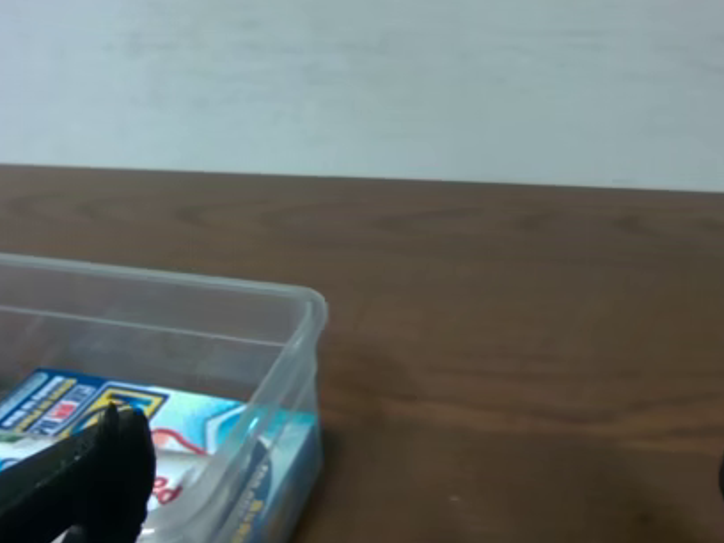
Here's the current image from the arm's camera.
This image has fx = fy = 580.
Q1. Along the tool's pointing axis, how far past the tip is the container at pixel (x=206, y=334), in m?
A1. Around 0.182 m to go.

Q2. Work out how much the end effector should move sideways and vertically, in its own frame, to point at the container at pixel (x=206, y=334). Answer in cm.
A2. Go 12.1 cm to the left and 9.4 cm down.

